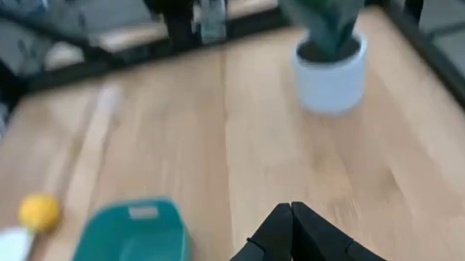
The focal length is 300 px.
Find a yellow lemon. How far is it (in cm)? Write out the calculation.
Location: (40, 206)
Endpoints: (39, 194), (39, 231)
Apparent size = 231 - 194 = 37 px
Physical size ≈ 4.6 cm
Depth = focal length · physical size / apparent size = 300 · 4.6 / 37 = 37.3 cm
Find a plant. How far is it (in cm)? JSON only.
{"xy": [325, 12], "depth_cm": 30.3}
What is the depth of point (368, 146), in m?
0.363
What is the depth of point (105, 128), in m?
0.494
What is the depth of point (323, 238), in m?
0.075
